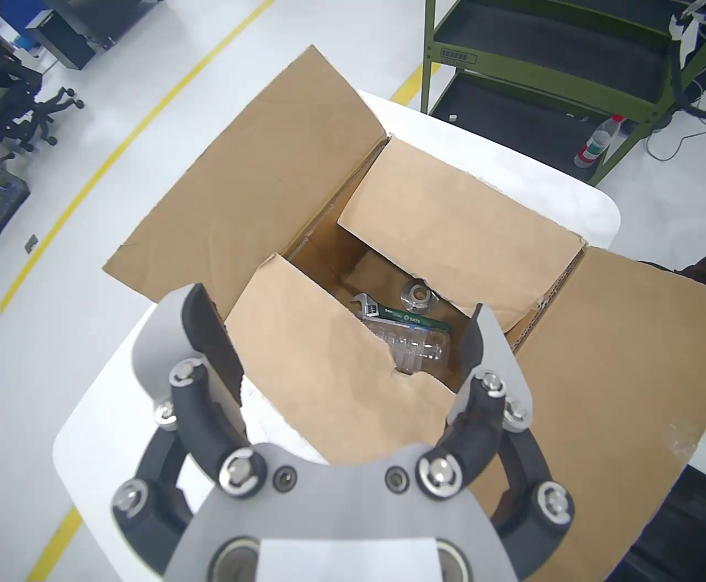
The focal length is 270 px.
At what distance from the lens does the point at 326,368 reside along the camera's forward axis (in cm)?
24.5

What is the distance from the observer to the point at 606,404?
0.169 meters

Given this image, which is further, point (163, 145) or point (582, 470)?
point (163, 145)

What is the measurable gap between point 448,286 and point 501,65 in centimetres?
83.8

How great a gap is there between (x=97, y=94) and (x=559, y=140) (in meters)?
3.204

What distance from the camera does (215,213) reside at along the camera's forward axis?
0.844 ft

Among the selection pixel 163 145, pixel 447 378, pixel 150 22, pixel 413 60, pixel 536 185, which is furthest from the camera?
pixel 150 22

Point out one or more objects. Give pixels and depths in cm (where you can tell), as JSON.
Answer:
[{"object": "clear plastic bottle", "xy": [412, 347]}, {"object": "green-handled wrench", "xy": [401, 315], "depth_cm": 39.5}, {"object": "round metal fitting", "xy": [418, 295], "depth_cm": 40.3}, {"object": "drink bottle", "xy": [599, 141], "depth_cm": 79.0}, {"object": "green metal shelf cart", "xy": [552, 56], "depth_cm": 68.4}]

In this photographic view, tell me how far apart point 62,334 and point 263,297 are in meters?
1.814

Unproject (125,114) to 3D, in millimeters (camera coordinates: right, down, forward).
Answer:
(-1578, -1304, 1771)

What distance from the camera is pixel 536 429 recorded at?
0.185 meters

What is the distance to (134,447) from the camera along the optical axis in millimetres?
442

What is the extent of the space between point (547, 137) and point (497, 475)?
1236mm

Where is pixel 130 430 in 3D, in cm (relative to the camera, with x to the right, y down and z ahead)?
(-38.6, 24.6, 45.3)

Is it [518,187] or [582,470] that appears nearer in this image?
[582,470]

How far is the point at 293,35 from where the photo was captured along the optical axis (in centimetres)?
161.4

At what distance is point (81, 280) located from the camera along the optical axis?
55.53 inches

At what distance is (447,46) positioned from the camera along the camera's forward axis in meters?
0.729
